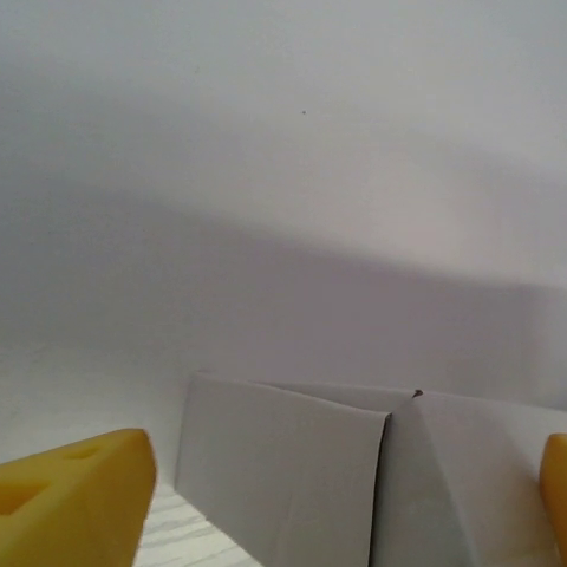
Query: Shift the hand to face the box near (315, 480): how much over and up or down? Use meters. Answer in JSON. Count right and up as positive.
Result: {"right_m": -0.01, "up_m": -0.01}
